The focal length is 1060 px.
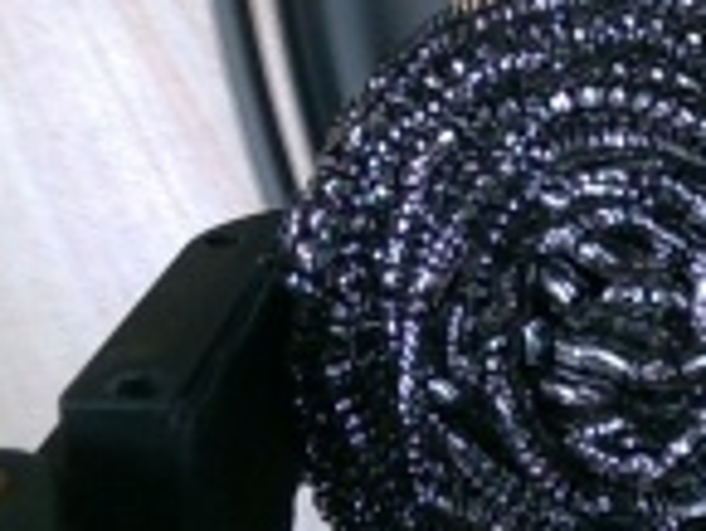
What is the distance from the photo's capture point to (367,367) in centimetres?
8.1

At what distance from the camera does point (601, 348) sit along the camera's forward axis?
0.248ft

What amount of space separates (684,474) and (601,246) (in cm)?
1.8

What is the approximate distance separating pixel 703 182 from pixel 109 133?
0.137 m

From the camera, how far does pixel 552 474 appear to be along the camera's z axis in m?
0.077

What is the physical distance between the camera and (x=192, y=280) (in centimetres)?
8.8

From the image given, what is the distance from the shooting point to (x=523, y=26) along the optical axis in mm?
80

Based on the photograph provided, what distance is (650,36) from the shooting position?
77mm

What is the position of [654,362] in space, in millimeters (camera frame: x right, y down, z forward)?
(22, 7, 75)

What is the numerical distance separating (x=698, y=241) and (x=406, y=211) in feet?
0.072

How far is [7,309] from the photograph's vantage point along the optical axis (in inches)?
7.81

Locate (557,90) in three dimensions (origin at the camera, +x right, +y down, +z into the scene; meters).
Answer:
(0.016, -0.013, 0.078)

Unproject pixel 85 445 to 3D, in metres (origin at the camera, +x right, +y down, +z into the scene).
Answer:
(-0.016, 0.011, 0.070)

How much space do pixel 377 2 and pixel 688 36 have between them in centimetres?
10.7

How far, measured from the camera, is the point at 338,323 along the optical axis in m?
0.083

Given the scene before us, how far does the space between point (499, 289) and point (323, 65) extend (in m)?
0.108

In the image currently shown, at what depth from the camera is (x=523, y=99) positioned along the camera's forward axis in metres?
0.079
